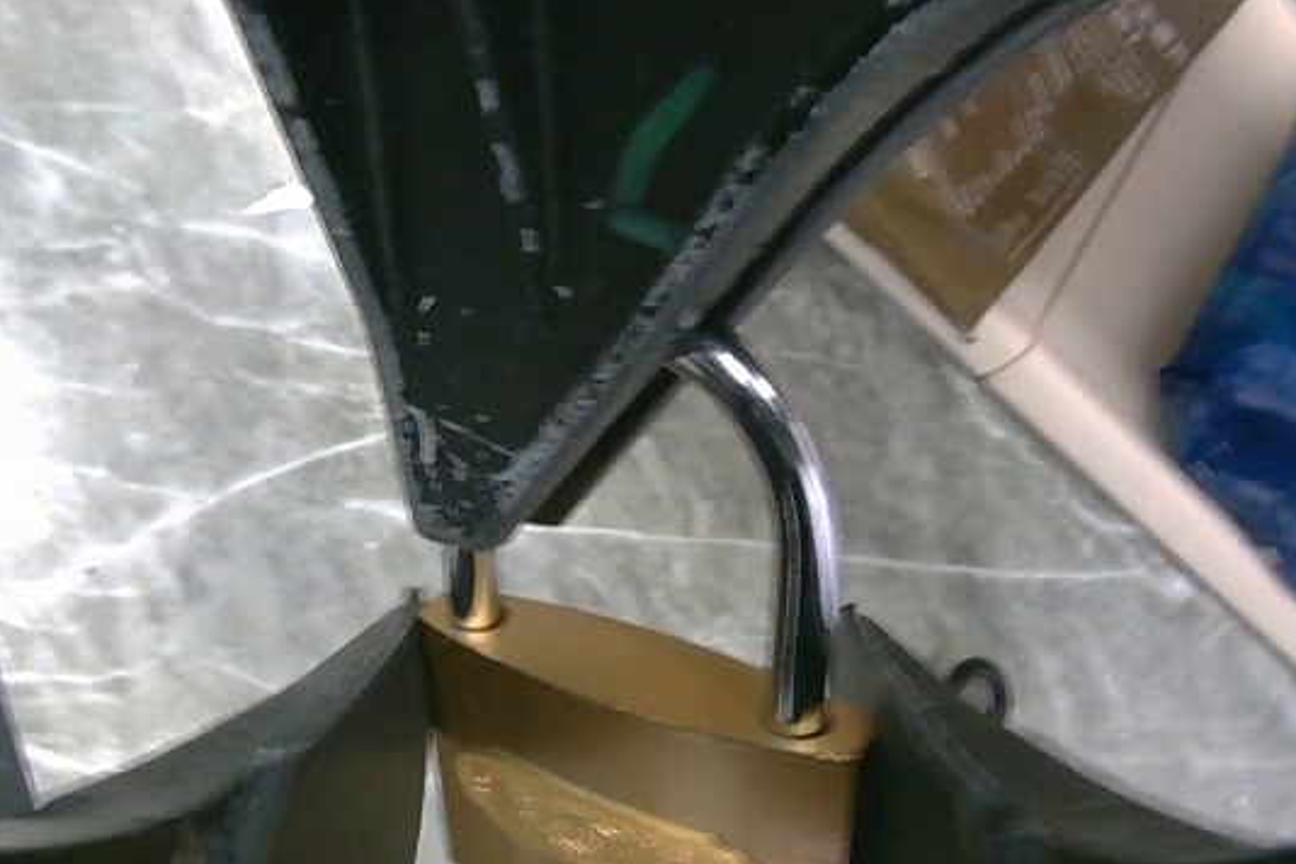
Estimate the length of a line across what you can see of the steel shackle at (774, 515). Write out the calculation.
Real span: about 4.5 cm
Opposite edges: (722, 333), (829, 701)
Span in the image = sqrt((829 - 722)^2 + (701 - 333)^2) = 383 px
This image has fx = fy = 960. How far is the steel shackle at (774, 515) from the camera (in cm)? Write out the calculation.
Depth = focal length * real span / span in the image = 960 * 4.5 / 383 = 11.3 cm
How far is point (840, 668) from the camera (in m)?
0.140
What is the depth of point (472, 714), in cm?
13.3
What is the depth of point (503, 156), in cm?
8.9
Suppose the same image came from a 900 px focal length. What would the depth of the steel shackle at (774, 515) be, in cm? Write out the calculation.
Depth = focal length * real span / span in the image = 900 * 4.5 / 383 = 10.6 cm
